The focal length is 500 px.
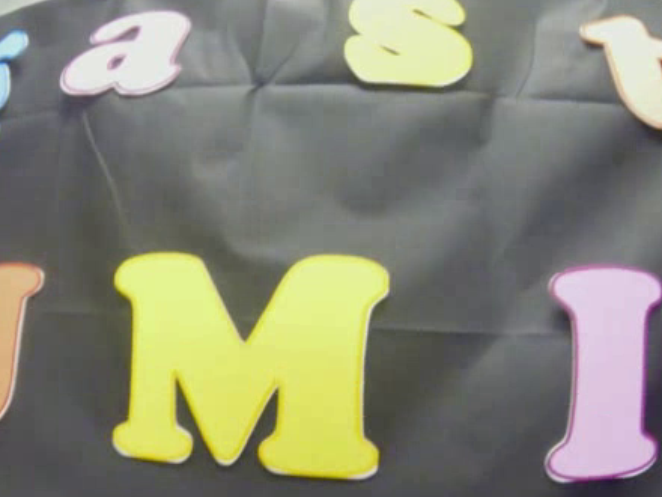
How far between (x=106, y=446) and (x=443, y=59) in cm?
83.9

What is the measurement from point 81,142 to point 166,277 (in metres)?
0.334

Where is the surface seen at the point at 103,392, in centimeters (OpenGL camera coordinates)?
(-31.5, -21.0, -60.5)

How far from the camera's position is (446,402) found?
1.839ft

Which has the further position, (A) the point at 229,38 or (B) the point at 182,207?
(A) the point at 229,38

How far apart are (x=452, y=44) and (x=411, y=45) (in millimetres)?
68

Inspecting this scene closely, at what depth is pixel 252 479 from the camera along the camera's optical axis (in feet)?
1.800

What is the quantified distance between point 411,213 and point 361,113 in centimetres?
19.3

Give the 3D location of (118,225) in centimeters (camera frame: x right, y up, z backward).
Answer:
(-30.6, 5.3, -68.6)

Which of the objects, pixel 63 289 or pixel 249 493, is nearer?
pixel 249 493

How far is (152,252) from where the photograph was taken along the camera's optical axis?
0.665m

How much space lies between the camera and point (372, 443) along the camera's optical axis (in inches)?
21.75

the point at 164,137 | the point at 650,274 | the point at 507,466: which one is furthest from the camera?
the point at 164,137

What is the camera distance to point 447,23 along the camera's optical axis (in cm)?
78.5

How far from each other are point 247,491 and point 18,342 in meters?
0.435

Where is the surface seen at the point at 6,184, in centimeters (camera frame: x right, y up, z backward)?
(-54.5, 16.7, -73.0)

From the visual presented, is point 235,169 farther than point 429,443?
Yes

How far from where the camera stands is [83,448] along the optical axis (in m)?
0.576

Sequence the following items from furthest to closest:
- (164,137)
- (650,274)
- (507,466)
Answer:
1. (164,137)
2. (650,274)
3. (507,466)

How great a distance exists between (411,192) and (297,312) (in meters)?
0.242

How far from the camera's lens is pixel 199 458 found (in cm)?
56.4

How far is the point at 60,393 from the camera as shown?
0.607 metres

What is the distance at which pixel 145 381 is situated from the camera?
23.79 inches
